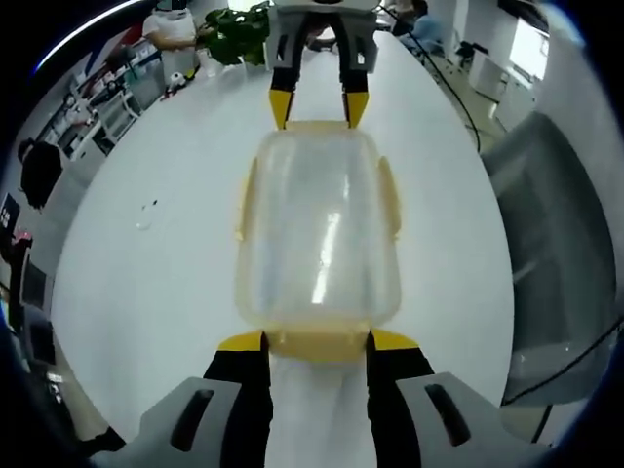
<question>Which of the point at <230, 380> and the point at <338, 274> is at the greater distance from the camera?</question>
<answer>The point at <338, 274>.</answer>
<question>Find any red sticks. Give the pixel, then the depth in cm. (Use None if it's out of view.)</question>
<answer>None</answer>
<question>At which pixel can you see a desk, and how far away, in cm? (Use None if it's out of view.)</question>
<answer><156, 244>, 24.7 cm</answer>
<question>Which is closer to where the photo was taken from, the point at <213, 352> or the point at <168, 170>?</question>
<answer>The point at <213, 352>.</answer>
